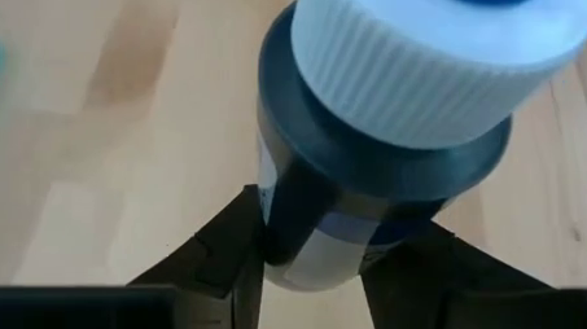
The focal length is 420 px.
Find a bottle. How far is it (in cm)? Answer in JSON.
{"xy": [437, 21], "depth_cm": 3.8}
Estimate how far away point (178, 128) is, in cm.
29.2
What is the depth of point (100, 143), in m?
0.28
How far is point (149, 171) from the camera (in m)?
0.28
